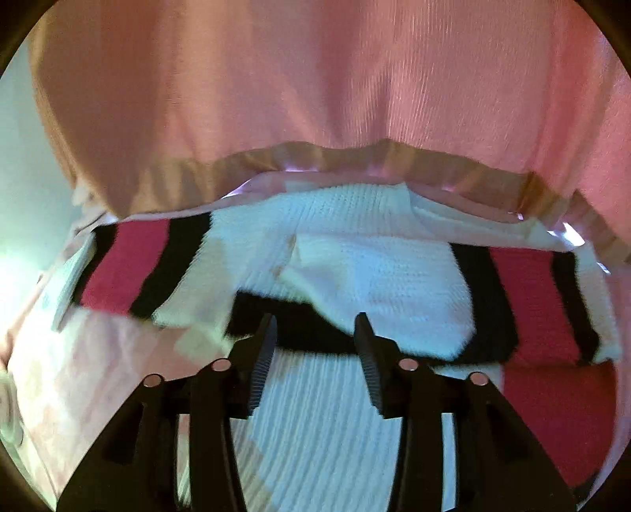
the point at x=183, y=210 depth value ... 0.288m.
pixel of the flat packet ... Flat packet not visible.
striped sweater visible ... YES.
